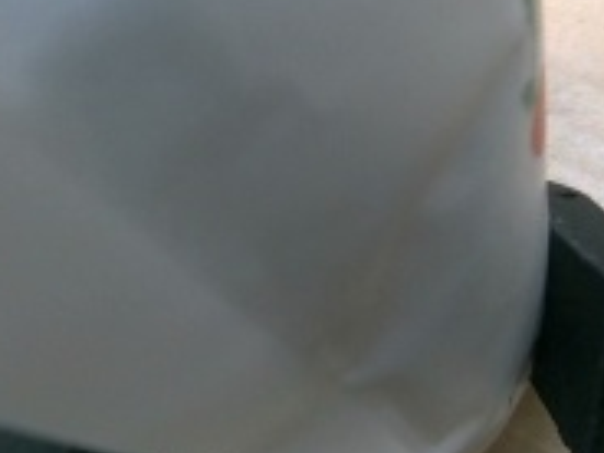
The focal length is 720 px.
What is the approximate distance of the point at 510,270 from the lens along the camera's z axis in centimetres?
8.0

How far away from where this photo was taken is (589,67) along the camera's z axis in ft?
0.430

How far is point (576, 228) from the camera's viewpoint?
85 millimetres

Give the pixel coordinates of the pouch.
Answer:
(86, 86)

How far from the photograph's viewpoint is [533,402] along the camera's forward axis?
0.091m

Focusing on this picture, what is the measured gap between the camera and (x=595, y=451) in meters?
0.078

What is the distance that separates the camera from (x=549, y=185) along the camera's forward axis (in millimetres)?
109

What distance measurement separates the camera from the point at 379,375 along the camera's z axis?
0.244ft

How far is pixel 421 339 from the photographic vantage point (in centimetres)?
7.5
